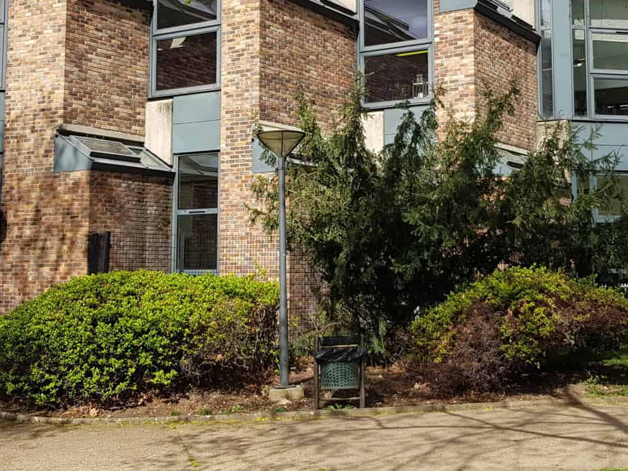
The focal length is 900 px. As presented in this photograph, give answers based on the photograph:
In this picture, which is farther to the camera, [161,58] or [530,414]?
[161,58]

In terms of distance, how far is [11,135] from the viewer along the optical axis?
17230 mm

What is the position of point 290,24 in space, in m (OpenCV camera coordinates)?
(-0.46, -4.22, 17.74)

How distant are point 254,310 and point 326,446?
3585 millimetres

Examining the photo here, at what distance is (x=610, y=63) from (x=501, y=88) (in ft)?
12.5

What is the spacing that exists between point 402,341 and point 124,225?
608cm

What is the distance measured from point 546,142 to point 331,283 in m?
3.69

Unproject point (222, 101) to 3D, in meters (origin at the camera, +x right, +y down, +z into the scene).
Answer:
(-1.75, -2.57, 17.19)

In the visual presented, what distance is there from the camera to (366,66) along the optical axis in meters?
19.9

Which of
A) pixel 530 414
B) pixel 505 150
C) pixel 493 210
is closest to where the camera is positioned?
pixel 530 414

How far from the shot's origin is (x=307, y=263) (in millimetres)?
15823

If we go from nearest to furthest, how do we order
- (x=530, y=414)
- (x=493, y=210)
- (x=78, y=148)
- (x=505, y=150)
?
1. (x=530, y=414)
2. (x=493, y=210)
3. (x=78, y=148)
4. (x=505, y=150)

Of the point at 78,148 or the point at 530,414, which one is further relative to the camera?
the point at 78,148

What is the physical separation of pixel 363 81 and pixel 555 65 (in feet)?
32.2

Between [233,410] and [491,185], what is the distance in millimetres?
4798

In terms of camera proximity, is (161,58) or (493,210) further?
(161,58)

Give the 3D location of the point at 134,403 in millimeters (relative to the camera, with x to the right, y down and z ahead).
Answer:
(-2158, 1993, 11158)

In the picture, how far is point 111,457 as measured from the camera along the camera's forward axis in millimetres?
8724

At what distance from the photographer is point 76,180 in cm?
1606

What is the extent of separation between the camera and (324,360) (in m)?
10.9

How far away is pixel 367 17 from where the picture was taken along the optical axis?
19.9m

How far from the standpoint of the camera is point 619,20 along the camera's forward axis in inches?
852

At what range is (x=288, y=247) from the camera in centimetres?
1409
